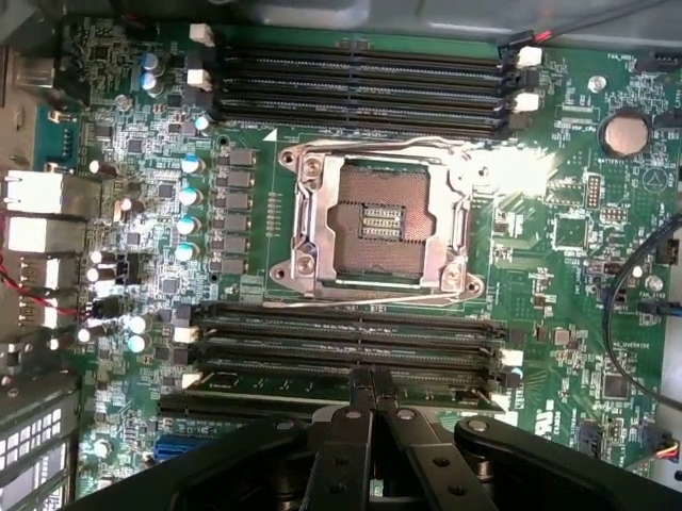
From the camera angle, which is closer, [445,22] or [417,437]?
[417,437]

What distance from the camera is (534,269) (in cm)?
20.1

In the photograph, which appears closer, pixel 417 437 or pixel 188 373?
pixel 417 437

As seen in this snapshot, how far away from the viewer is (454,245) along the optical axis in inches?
7.77

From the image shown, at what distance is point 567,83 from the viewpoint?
0.199 metres

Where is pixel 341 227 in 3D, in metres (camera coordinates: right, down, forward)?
(0.001, -0.016, 0.199)

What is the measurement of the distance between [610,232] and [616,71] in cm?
7.7

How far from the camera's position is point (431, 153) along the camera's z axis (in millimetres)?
199

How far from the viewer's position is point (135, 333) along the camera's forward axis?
19.6 cm

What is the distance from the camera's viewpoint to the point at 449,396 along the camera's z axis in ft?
0.630

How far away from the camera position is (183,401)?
19.8 centimetres

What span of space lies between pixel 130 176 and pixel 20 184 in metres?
0.044

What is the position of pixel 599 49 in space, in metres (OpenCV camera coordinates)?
(0.123, -0.100, 0.197)

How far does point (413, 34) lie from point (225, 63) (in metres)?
0.090

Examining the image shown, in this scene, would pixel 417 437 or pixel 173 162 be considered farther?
pixel 173 162

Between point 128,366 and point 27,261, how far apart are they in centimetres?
6.6

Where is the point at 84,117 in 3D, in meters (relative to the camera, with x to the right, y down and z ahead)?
(-0.125, -0.070, 0.202)

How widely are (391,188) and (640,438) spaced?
17.1 cm

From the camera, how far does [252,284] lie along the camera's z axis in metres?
0.203

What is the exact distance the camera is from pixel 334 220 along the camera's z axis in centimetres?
19.9

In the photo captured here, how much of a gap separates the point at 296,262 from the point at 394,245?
47mm
